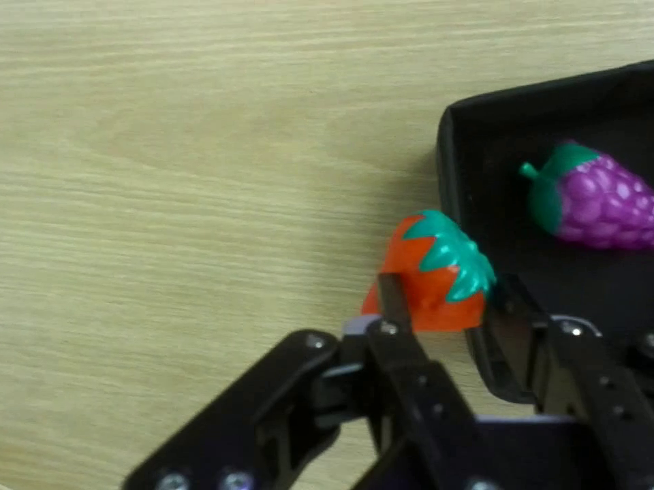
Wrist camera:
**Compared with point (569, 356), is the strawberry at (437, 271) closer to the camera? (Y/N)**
N

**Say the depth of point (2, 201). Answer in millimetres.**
353 millimetres

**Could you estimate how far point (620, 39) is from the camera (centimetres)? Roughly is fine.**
26 centimetres

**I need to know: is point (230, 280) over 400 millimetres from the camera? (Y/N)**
N

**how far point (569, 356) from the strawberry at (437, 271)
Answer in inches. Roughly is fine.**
2 inches

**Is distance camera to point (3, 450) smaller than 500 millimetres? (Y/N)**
Y

